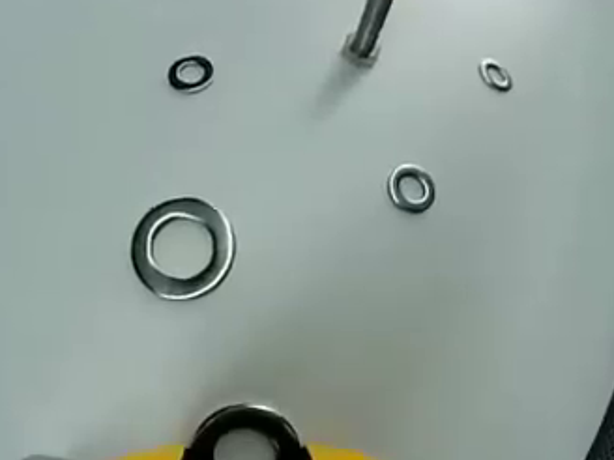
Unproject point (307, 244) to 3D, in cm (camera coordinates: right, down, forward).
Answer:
(0.0, 0.5, 13.9)

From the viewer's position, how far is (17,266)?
4.72 inches

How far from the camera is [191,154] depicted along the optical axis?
14.2 cm

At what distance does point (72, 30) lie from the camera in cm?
15.3

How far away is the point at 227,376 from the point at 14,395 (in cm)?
8.3

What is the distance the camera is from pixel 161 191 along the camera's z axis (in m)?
0.137

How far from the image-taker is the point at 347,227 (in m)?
0.144

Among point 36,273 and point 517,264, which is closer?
point 36,273

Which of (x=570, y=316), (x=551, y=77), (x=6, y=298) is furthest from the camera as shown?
(x=551, y=77)

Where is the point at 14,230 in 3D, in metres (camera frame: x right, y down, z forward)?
(-0.112, -0.003, 0.123)

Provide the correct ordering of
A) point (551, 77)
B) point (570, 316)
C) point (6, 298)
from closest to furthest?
point (6, 298) < point (570, 316) < point (551, 77)

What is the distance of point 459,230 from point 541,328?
0.058m

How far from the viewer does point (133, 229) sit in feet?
0.431

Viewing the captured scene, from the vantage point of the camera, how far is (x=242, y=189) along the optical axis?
14.1 centimetres

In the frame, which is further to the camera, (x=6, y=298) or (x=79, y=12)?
(x=79, y=12)

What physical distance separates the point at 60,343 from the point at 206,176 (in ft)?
0.266

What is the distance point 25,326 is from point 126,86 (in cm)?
10.6

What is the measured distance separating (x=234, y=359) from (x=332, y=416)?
39 millimetres

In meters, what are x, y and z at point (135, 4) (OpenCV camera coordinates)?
(-0.079, -0.116, 0.162)

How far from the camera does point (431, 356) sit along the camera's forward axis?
0.444 ft

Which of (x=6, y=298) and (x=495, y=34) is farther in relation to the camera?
(x=495, y=34)

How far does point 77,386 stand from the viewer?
0.112 meters

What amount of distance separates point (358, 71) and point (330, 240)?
0.259 feet
